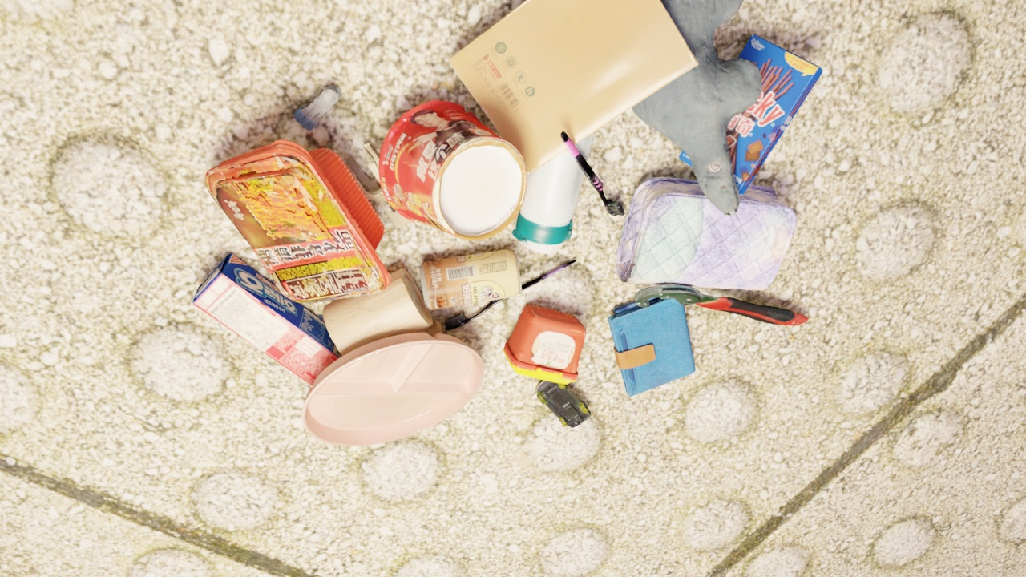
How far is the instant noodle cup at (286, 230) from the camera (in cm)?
78.5
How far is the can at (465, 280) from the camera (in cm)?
88.3
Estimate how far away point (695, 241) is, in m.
0.856
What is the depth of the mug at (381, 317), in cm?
89.2
